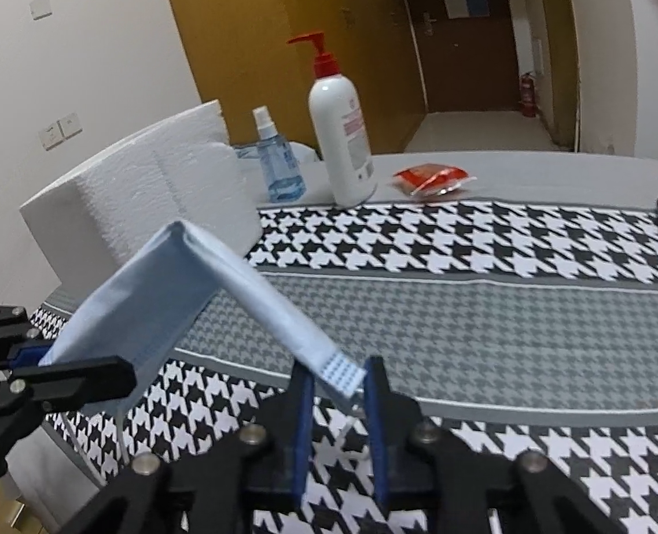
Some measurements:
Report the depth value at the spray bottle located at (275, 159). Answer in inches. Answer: That's 17.0 inches.
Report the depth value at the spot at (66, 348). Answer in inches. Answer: That's 4.3 inches.
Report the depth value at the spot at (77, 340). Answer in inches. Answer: That's 4.4 inches.
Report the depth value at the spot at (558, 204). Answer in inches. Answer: That's 11.9 inches.
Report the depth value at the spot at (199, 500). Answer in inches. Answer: That's 2.2 inches.
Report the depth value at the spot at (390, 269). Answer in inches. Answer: That's 11.4 inches.
